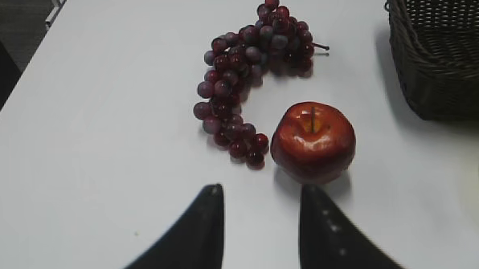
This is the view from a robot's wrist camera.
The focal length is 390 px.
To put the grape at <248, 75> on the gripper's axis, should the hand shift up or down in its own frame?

Down.

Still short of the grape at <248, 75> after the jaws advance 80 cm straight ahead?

No.

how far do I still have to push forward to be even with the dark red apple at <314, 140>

19.4 cm.

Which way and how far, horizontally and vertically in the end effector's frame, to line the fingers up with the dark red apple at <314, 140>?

4.7 cm right; 6.7 cm down.

